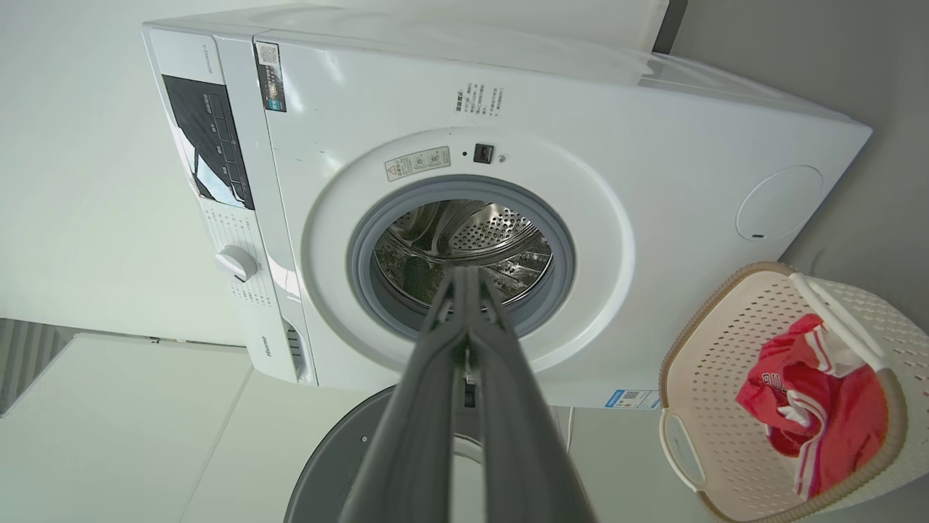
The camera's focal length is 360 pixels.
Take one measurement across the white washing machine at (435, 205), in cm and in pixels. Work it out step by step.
Actual size ≈ 82.3 cm
Edge pixels: (192, 187), (795, 234)
Apparent size = √((795 − 192)² + (234 − 187)²) = 605 px
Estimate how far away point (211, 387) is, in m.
1.18
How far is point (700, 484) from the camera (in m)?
0.45
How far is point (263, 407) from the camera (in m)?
1.15
